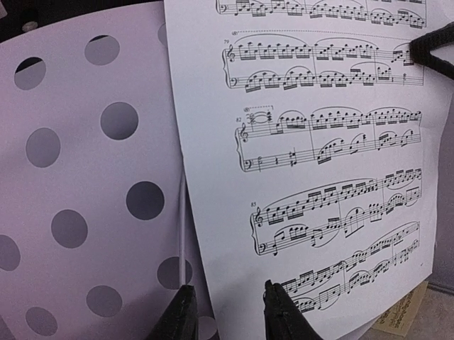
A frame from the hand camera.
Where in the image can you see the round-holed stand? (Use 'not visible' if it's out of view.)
[85, 177]
